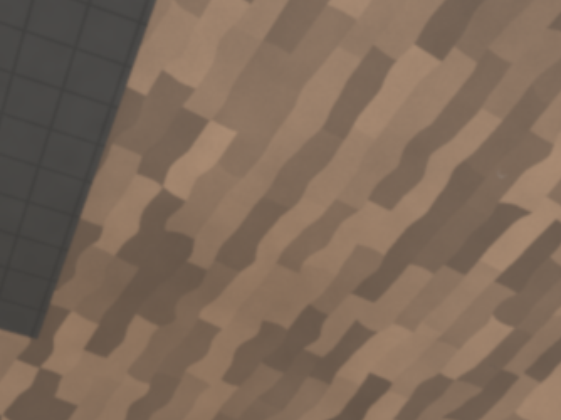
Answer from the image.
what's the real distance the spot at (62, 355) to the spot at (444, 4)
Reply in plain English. About 16.4cm.
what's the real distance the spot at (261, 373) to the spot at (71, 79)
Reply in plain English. About 11.9cm.
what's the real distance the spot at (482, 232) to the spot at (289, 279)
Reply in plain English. About 5.9cm.
